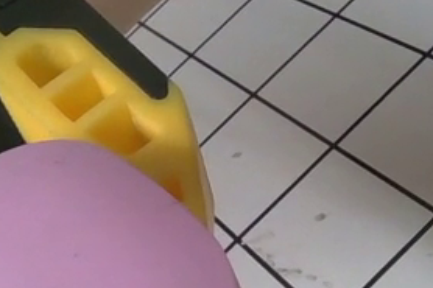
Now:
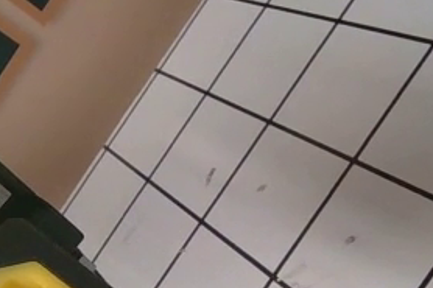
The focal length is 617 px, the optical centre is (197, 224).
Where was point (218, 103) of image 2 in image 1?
[202, 67]
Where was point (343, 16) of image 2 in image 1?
[341, 12]
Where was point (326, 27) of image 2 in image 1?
[323, 18]
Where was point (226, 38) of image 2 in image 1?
[219, 7]
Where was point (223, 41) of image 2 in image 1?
[215, 9]
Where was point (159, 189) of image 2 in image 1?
hidden
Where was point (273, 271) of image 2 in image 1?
[238, 234]
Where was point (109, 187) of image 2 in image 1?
hidden
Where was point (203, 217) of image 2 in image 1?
hidden
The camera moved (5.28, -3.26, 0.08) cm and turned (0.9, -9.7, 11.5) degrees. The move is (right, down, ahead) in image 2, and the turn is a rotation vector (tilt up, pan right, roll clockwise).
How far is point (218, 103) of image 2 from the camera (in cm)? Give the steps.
In image 1: (202, 67)
Lens distortion: small
Without the rotation = (202, 67) rotated by (-0.9, 9.7, -11.5) degrees = (276, 67)
Parallax in x = 276 - 218 = 58 px
Pixels from centre = 276 - 197 = 79 px
Depth = (focal length · move right - pixels from centre · move ahead) / parallax = (617 · 5.28 - 79 · 0.08) / 58 = (3257.76 - 6.32) / 58 = 3251.44 / 58 = 56.1 cm
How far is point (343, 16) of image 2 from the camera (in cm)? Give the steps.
In image 1: (341, 12)
Lens distortion: small
Without the rotation = (341, 12) rotated by (-0.9, 9.7, -11.5) degrees = (407, -24)
Parallax in x = 407 - 343 = 64 px
Pixels from centre = 407 - 197 = 210 px
Depth = (focal length · move right - pixels from centre · move ahead) / parallax = (617 · 5.28 - 210 · 0.08) / 64 = (3257.76 - 16.8) / 64 = 3240.96 / 64 = 50.6 cm
